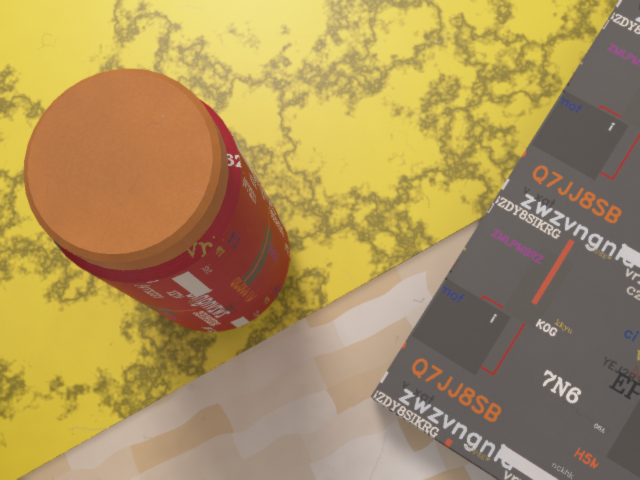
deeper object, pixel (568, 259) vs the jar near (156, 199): pixel (568, 259)
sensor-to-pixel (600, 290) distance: 379 mm
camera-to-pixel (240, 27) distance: 440 mm
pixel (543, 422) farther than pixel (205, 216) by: 88 mm
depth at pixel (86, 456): 408 mm
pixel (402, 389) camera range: 379 mm
